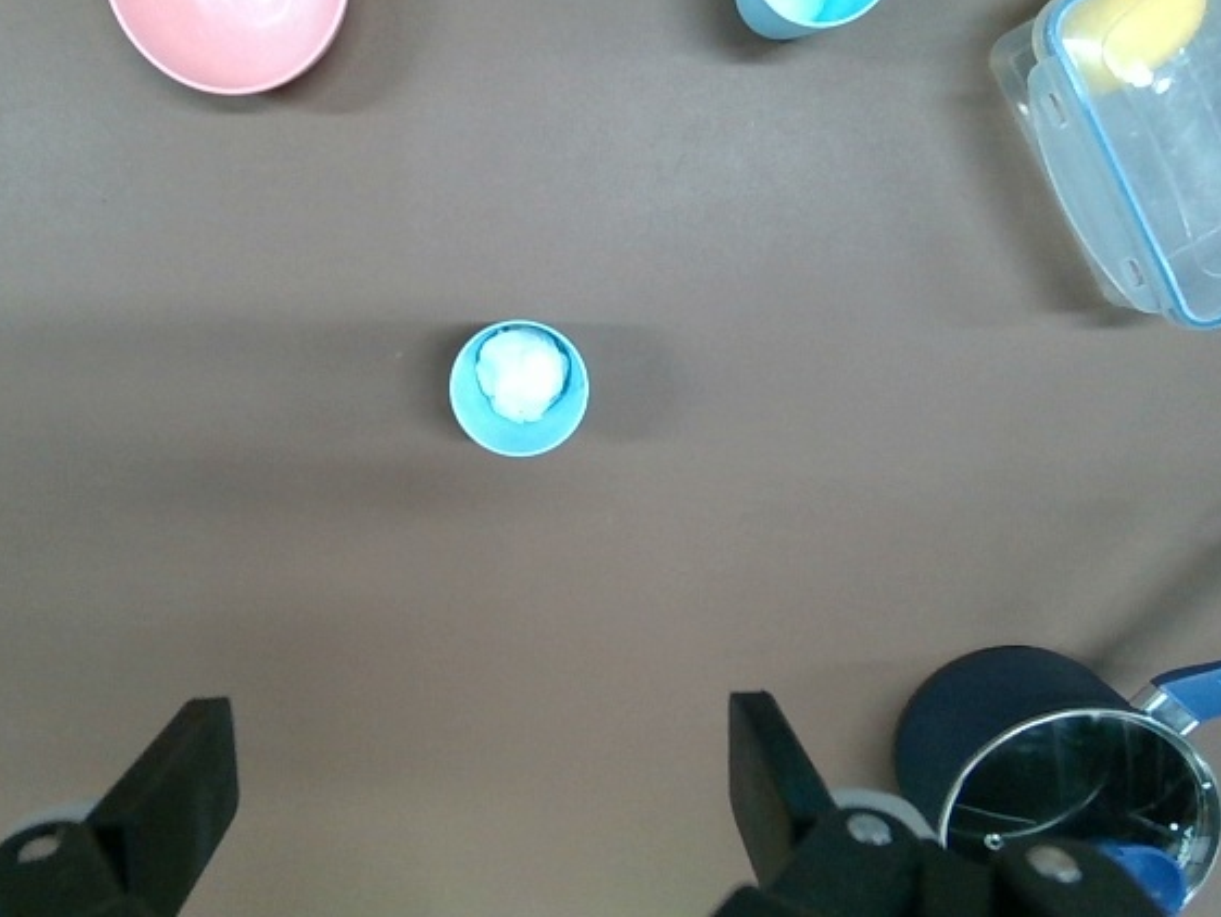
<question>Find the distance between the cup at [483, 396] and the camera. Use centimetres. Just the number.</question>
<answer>53</answer>
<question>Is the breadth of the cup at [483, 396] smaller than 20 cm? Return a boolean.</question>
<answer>True</answer>
